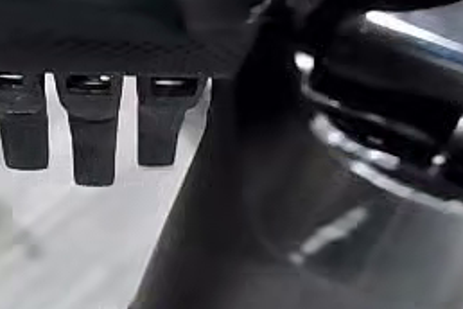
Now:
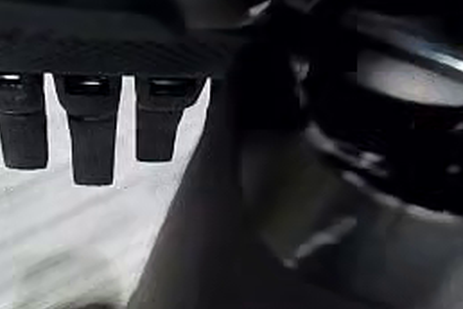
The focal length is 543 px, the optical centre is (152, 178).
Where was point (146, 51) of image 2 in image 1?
on the gripper
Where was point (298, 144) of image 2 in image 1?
on the gripper
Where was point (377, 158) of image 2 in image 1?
on the gripper
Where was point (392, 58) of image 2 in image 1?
on the gripper
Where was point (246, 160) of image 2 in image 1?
on the gripper
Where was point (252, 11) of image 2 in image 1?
on the gripper
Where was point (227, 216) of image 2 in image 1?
on the gripper
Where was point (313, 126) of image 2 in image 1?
on the gripper
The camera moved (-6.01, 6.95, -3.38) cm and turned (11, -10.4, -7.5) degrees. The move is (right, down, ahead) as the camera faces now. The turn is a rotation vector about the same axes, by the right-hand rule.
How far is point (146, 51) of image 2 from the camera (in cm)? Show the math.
In image 1: it moves with the camera, so can't triangulate
Depth: about 8.1 cm
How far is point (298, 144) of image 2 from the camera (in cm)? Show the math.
In image 1: it moves with the camera, so can't triangulate
Depth: about 7.3 cm
